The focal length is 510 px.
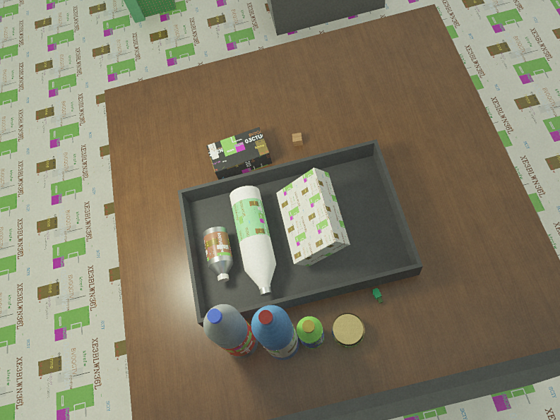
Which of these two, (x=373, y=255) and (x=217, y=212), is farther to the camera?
(x=217, y=212)

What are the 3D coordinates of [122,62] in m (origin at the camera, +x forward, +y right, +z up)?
(2.651, -0.818, 0.767)

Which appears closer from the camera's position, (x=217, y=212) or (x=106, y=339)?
(x=217, y=212)

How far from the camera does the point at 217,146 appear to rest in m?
1.555

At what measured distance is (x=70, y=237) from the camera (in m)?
2.261

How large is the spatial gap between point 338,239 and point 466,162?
489 mm

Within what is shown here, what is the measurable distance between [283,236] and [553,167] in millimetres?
1318

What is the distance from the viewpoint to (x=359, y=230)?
1.450 m

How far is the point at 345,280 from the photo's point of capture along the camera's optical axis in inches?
54.93

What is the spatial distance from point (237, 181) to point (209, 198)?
0.113m

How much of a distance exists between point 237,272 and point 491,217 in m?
0.727

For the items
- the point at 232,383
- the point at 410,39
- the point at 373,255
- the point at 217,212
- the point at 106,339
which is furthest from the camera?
the point at 106,339

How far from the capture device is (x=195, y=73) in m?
1.767

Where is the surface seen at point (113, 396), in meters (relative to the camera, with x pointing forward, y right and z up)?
(1.952, -0.637, -0.713)

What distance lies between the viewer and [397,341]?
4.315ft

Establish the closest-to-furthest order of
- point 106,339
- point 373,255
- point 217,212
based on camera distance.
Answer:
point 373,255 → point 217,212 → point 106,339

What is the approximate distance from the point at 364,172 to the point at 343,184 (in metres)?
0.074

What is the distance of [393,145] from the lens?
1.553 metres

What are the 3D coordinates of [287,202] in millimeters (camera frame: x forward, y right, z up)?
(1441, 20, 22)

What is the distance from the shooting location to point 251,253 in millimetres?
1371

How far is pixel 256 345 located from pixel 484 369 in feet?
2.169

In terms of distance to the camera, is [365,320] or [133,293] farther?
[133,293]

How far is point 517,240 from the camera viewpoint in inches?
54.53
